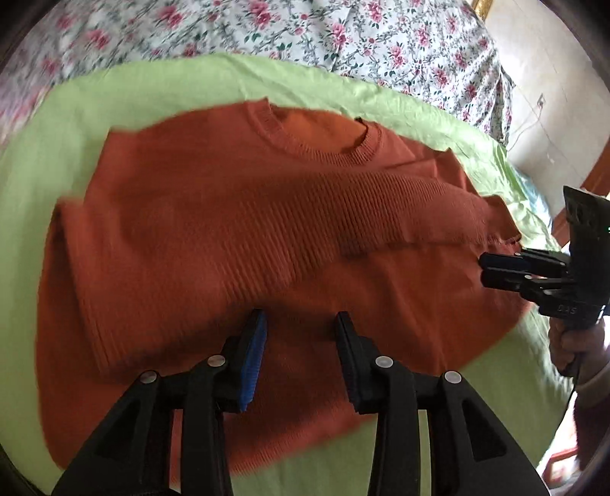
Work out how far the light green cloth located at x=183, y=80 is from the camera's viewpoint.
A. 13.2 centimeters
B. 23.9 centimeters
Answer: B. 23.9 centimeters
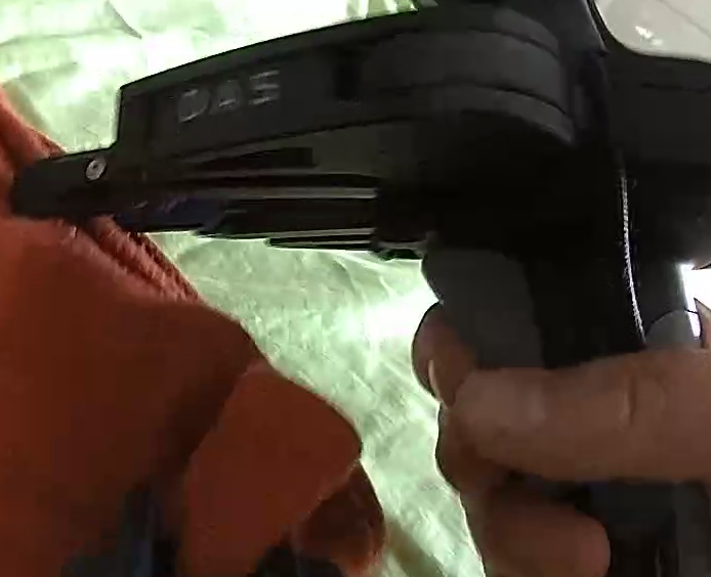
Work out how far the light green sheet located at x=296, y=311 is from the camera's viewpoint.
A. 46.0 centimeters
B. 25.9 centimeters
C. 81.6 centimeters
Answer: B. 25.9 centimeters
